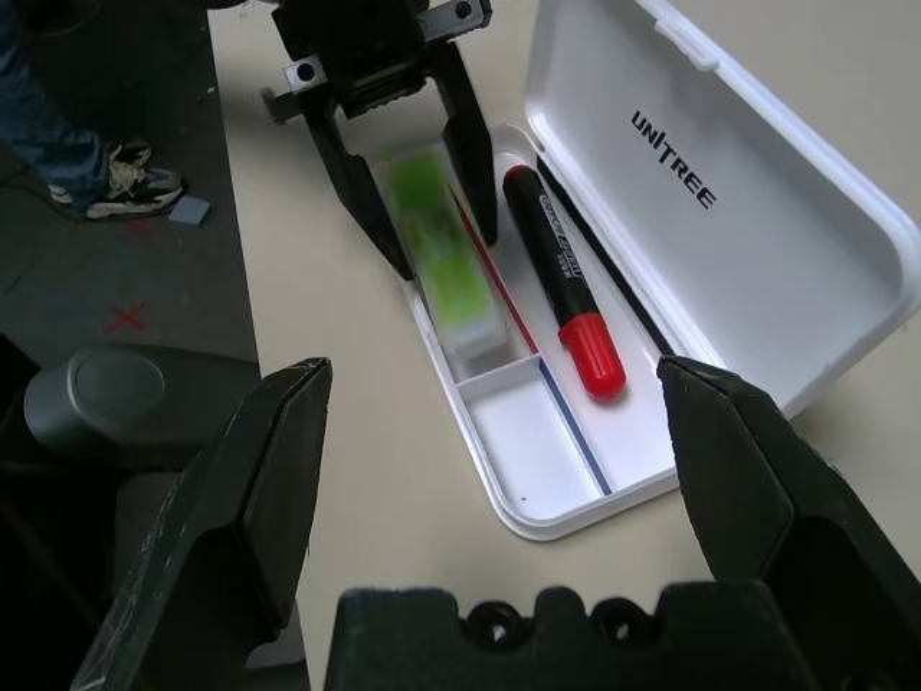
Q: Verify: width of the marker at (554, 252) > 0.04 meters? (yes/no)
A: no
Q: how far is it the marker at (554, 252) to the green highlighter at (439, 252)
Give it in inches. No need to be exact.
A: approx. 2 inches
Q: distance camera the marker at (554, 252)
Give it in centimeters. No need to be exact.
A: approx. 24 centimeters
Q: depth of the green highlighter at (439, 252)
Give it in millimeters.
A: approx. 235 millimeters
